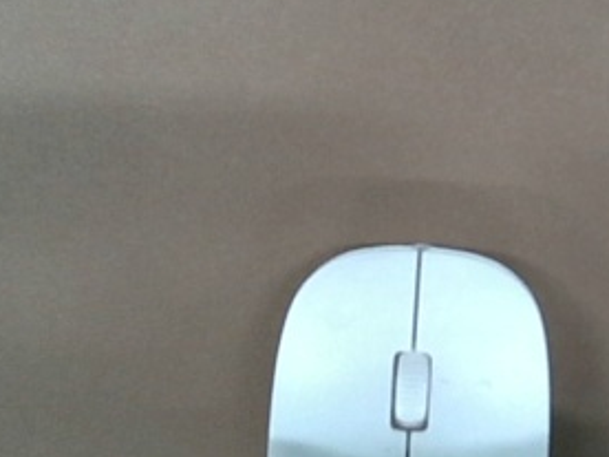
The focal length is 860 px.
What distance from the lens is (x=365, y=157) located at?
182mm

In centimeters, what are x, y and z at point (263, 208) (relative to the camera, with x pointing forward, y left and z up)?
(18.8, 0.8, 0.4)

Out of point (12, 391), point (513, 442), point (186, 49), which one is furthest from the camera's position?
point (12, 391)

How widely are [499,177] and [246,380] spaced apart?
0.237 ft

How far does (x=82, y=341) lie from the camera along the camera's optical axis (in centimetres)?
20.1

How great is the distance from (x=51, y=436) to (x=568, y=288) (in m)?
0.12

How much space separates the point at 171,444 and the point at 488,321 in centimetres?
8.2

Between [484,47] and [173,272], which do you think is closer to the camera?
[484,47]

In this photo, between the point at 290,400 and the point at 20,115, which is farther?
the point at 20,115

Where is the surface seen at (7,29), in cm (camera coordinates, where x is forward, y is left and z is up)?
(19.1, 6.1, 4.2)

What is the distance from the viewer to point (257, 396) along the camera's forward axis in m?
0.20

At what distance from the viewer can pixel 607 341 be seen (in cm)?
17.9

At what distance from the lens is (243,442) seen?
0.20 meters

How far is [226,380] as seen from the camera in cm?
19.7

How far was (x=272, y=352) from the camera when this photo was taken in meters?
0.19

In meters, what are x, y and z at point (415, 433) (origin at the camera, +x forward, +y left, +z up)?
(0.166, -0.022, -0.040)

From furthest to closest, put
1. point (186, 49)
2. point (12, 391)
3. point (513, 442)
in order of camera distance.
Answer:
point (12, 391) > point (186, 49) > point (513, 442)

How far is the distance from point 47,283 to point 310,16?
8.3 cm

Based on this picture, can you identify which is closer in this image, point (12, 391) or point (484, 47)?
point (484, 47)

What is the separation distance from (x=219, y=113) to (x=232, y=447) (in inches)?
2.95

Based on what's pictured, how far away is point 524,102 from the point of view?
173 millimetres

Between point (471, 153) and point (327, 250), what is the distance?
3.7 cm

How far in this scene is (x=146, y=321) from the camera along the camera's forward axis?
198mm
